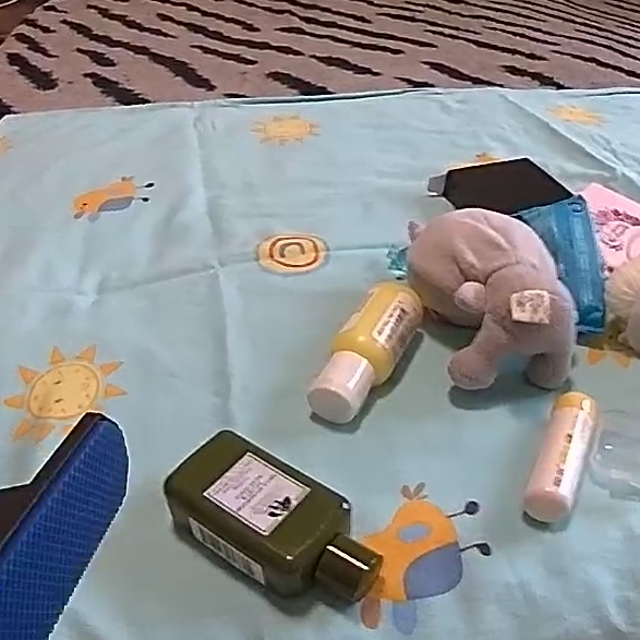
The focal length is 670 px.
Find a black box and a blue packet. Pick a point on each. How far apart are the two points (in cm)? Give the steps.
Black box: pixel (503, 183), depth ≈ 46.7 cm
Blue packet: pixel (568, 257), depth ≈ 36.2 cm
Difference across the image ≈ 5.2 cm
Depth difference = 46.7 − 36.2 = 10.5 cm
Straight-line distance = √(difference across the image² + depth difference²) = √(5.2² + 10.5²) = 11.7 cm
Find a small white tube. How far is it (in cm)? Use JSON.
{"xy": [559, 456], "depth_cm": 25.7}
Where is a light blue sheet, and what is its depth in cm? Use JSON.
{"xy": [186, 290], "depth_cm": 36.8}
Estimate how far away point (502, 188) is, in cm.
46.4
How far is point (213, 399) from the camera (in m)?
0.295
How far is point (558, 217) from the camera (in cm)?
38.0
